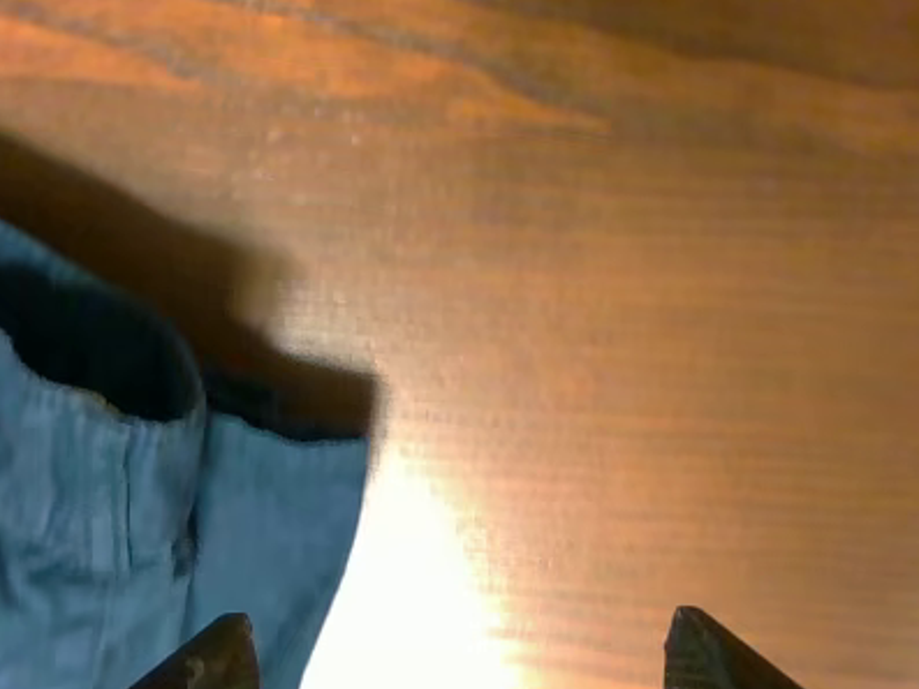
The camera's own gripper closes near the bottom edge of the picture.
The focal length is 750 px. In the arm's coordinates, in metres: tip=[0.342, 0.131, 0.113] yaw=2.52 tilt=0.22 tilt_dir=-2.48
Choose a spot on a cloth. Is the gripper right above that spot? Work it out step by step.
Cloth: at (8, 514)
Spot straight below the gripper: (431, 425)
Offset right in the image ~ -0.119 m
Offset up in the image ~ -0.023 m
Image right, in the arm's axes = (cos(yaw), sin(yaw)) = (cos(2.52), sin(2.52)) = (-0.813, 0.582)
Image up, in the arm's axes = (-sin(yaw), cos(yaw)) = (-0.582, -0.813)
Move = offset right * image right + offset up * image up = -0.119 * (-0.813, 0.582) + (-0.023) * (-0.582, -0.813) = (0.110, -0.051) m
Target = tip + move = (0.342, 0.131) + (0.110, -0.051) = (0.452, 0.080) m
Length of the move = sqrt(0.110**2 + (-0.051)**2) = 0.121 m
Lined up (within 0.02 m)? 0.121 >= 0.02, so no
